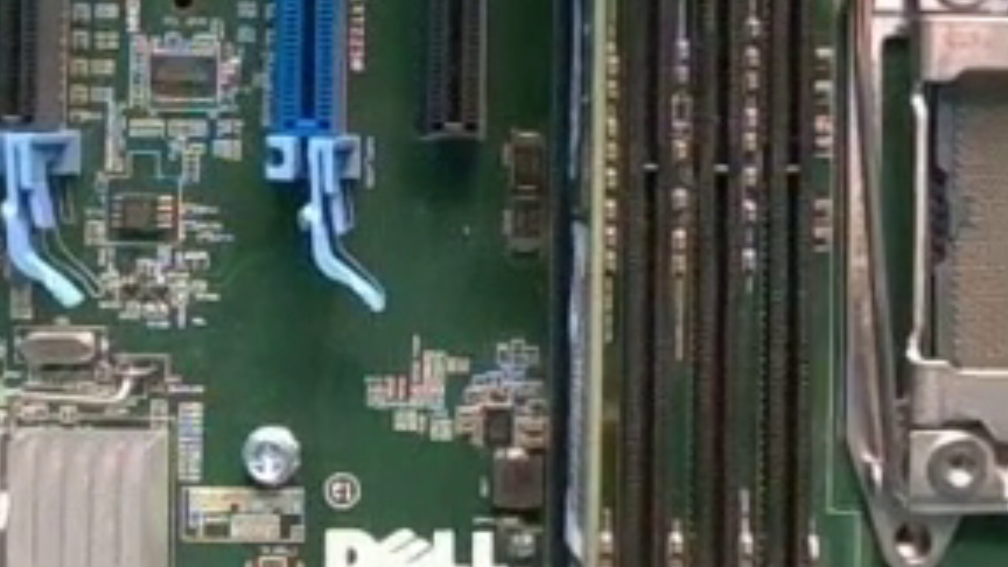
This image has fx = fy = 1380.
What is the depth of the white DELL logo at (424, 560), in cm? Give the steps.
Actual span ≈ 2.5 cm
Endpoints: (323, 560), (495, 560)
Apparent span = 495 - 323 = 172 px
Depth = focal length × actual span / apparent span = 1380 × 2.5 / 172 = 20.1 cm
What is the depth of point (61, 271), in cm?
20.2
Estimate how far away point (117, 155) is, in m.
0.203
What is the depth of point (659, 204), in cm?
20.1
